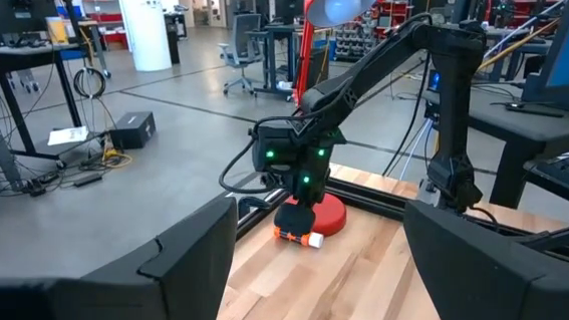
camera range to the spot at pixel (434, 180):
0.66 m.
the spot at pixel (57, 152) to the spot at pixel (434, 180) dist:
3.17 m.
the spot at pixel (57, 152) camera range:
2.85 m.
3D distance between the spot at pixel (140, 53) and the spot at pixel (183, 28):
1.02 m.
